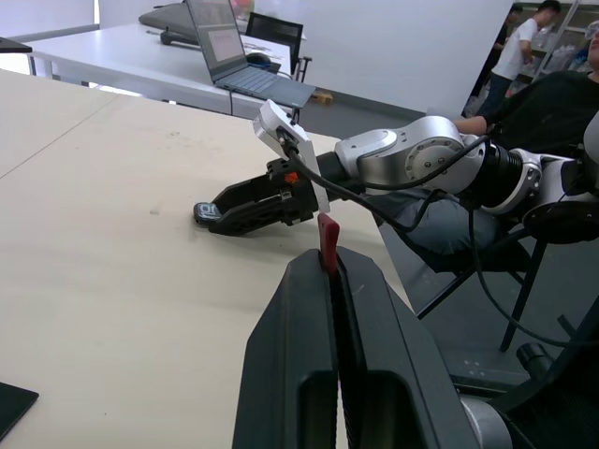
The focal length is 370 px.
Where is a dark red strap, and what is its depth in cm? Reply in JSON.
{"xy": [329, 228], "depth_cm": 8.2}
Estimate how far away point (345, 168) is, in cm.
34.7
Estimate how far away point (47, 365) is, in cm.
21.1
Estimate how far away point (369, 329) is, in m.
0.064
